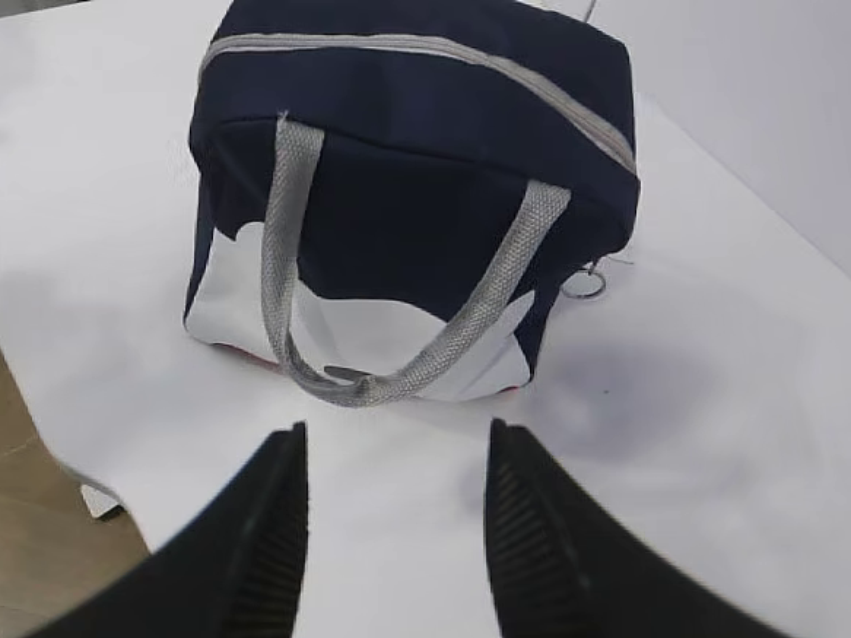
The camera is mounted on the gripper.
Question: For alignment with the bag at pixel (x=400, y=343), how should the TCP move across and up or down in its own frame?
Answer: 0.3 inches right, 3.9 inches down

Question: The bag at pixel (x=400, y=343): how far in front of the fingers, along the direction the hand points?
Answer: 9.9 inches

